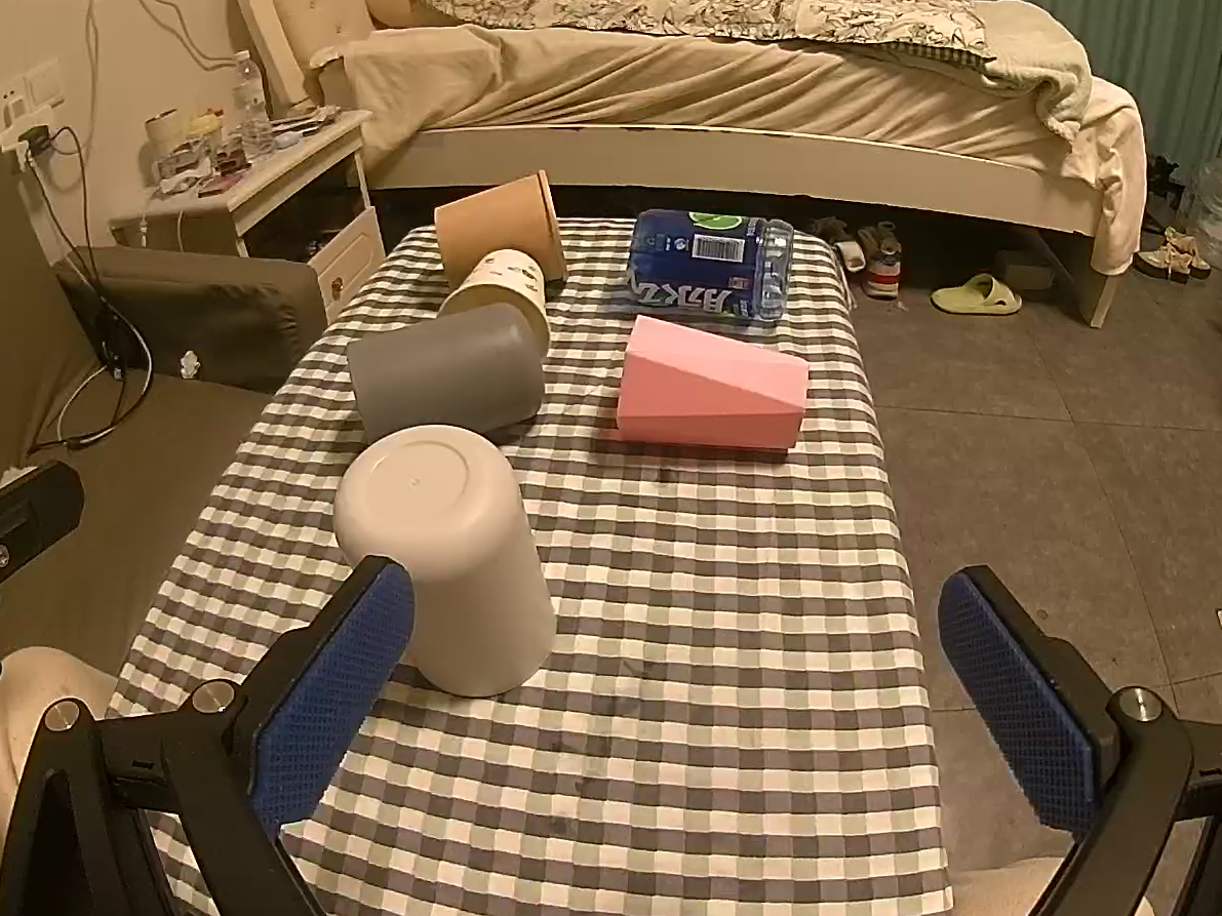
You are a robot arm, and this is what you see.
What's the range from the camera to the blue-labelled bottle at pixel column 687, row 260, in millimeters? It's roughly 423 millimeters from the lens.
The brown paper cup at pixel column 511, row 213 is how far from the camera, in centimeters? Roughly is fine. Roughly 43 centimeters from the viewpoint.
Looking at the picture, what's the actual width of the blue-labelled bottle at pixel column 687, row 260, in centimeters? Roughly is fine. It's about 7 centimeters across.
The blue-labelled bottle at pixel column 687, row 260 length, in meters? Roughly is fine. Approximately 0.11 meters.
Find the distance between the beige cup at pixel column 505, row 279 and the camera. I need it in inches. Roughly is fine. About 15 inches.
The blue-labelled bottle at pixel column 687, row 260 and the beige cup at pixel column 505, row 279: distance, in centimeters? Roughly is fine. Estimated: 12 centimeters.
